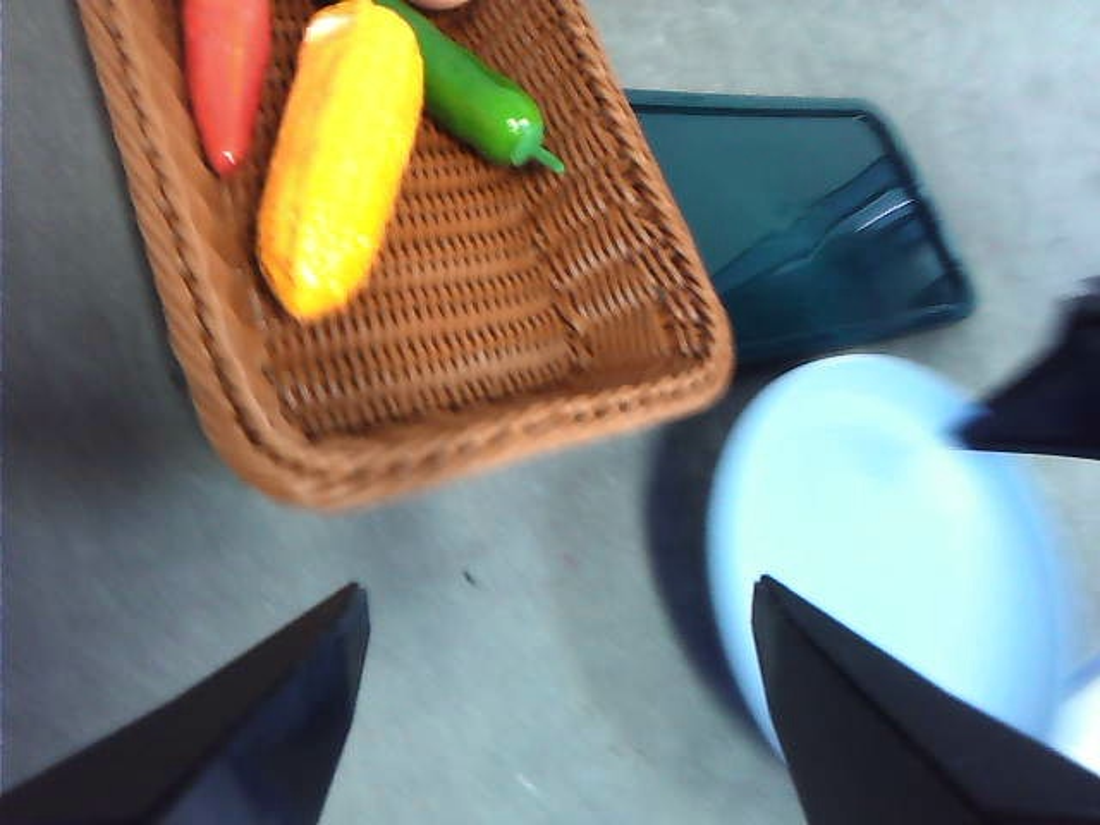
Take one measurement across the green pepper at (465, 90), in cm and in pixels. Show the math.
Real size ≈ 3.2 cm
Opposite edges: (440, 124), (485, 64)
Size in pixels = √((485 − 440)² + (124 − 64)²) = 75 px
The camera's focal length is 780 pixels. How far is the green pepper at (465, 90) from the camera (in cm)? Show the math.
Distance = focal length × real size / size in pixels = 780 × 3.2 / 75 = 33.3 cm
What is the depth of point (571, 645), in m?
0.307
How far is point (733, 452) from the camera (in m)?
0.376
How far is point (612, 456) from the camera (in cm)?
34.7
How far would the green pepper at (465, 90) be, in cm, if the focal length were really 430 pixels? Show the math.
Distance = focal length × real size / size in pixels = 430 × 3.2 / 75 = 18.3 cm
